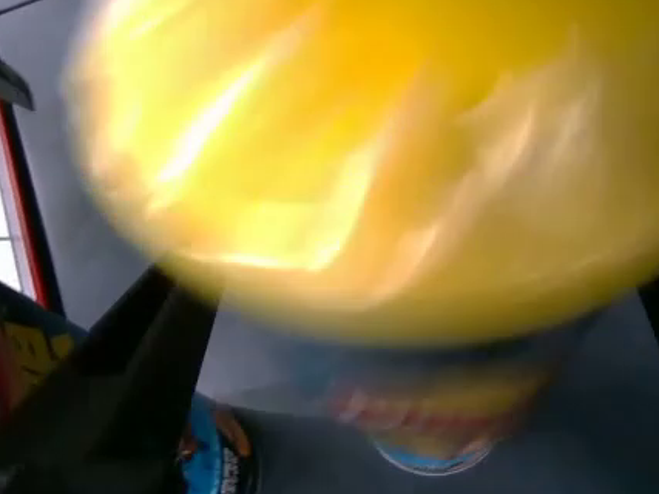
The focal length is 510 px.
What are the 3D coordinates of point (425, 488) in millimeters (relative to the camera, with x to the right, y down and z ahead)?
(39, 98, 203)

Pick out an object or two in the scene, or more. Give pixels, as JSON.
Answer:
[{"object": "can", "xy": [434, 150]}]

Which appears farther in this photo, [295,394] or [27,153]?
[27,153]

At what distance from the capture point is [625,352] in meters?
0.214

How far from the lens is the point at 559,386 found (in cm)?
21.2

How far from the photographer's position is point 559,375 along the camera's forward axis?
0.704 feet

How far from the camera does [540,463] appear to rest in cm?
19.9

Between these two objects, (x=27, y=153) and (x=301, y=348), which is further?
(x=27, y=153)

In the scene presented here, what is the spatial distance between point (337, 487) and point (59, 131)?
28.3cm

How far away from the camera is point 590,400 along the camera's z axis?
20.8cm

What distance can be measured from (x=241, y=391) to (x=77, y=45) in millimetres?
301

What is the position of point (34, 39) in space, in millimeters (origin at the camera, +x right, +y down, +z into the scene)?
(-219, -156, 406)

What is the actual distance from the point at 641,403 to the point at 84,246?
290mm

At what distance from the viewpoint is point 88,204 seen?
12.24 inches

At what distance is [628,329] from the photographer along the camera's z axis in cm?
21.9

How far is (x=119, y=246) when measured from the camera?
29.2 centimetres

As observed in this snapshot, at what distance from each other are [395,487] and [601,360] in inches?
4.15
